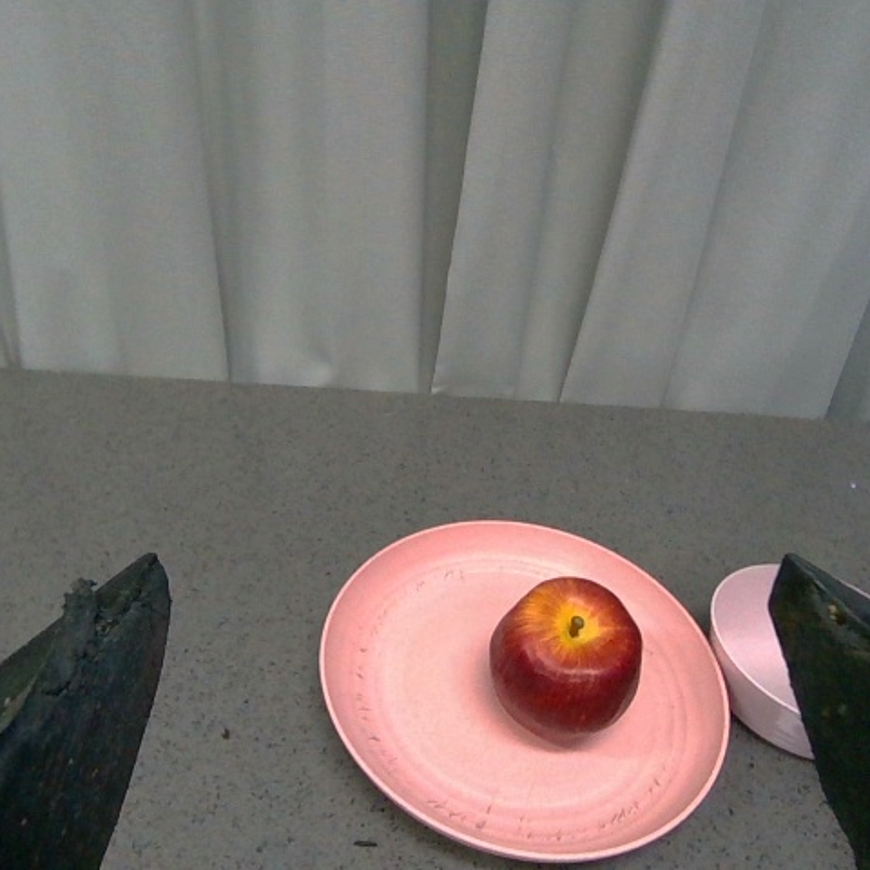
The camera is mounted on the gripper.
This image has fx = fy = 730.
Q1. teleop check: sideways distance from claw to the bowl seen at (765, 716)?
A1. right by 19.2cm

Q2. What's the left-right separation from the fingertips to the apple seen at (568, 644)?
A2. right by 7.7cm

Q3. Euclidean distance, fingertips → the plate seen at (419, 716)?
A3. 32.6cm

Q4. Approach-axis distance from fingertips to the apple seen at (568, 644), please.
A4. 18.6cm

Q5. In the wrist cam view, is the bowl seen at (765, 716) up or down from where the gripper points, and by how much?
A5. down by 25.6cm

